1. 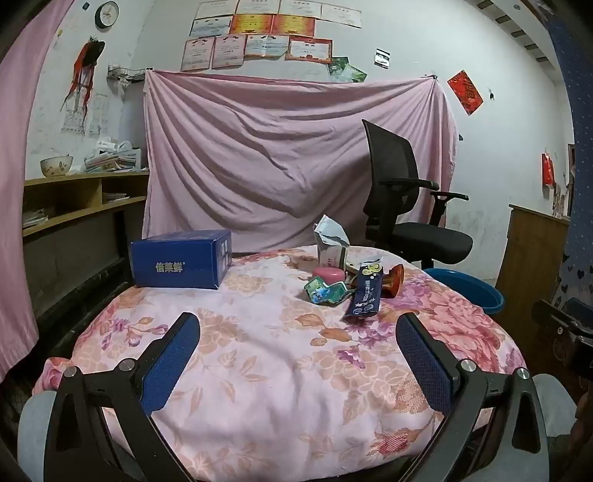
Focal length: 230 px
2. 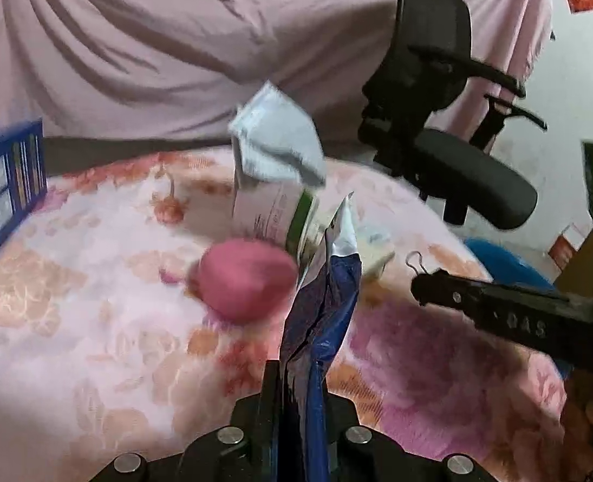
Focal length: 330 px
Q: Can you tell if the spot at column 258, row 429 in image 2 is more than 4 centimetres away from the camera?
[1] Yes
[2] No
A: [1]
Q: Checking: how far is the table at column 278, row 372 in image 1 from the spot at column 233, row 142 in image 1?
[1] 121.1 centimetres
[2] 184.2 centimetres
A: [1]
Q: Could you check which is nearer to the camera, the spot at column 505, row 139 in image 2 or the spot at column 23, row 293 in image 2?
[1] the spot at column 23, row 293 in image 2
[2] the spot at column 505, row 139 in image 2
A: [1]
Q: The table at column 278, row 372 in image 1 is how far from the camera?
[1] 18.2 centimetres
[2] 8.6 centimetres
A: [1]
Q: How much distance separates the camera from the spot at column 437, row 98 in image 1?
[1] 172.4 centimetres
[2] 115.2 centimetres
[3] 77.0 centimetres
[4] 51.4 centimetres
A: [2]
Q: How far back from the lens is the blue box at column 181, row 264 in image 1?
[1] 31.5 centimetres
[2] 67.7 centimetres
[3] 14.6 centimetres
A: [1]
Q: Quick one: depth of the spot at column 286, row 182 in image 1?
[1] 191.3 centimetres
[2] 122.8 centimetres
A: [2]
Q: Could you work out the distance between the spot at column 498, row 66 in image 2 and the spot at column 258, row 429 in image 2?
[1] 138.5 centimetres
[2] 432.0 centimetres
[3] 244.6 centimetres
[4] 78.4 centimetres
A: [1]
